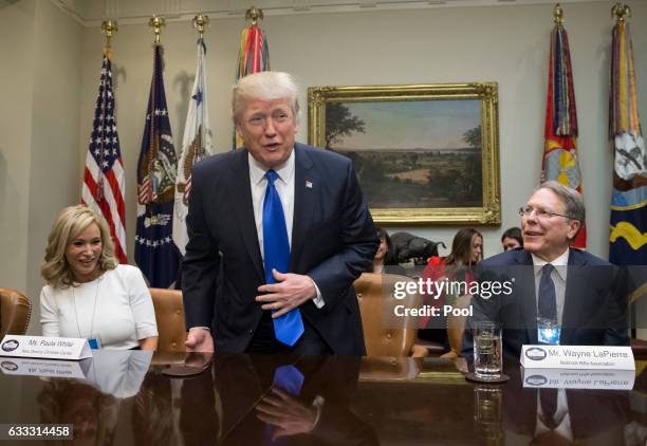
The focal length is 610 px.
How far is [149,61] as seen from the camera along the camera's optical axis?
6.50 m

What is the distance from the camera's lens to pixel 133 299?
2854 mm

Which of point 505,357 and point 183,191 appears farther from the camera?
point 183,191

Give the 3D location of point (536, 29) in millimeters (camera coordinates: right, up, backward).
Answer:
(2094, 1907, -6000)

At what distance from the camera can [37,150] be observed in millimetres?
5734

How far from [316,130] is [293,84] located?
420 centimetres

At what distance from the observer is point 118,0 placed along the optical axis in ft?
21.5

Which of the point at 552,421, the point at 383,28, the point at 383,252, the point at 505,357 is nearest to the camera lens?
the point at 552,421

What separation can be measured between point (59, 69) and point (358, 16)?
10.0ft

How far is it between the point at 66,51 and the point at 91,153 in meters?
1.19

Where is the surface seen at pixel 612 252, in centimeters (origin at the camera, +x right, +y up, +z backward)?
(267, -27, -563)

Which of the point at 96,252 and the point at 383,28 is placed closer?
the point at 96,252

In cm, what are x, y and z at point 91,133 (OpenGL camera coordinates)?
(-231, 89, -607)

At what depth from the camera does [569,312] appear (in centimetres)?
186

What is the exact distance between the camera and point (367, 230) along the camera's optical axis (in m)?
2.16

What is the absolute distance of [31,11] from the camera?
223 inches

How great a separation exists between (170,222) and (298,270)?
416 cm

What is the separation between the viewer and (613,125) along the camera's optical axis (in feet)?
18.2

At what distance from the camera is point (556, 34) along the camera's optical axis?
5703 millimetres

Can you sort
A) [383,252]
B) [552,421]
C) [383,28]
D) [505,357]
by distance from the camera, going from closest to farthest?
[552,421] → [505,357] → [383,252] → [383,28]

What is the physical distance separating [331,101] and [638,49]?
2990 mm

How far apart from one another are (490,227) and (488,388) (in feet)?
15.8

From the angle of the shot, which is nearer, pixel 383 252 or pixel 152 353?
pixel 152 353
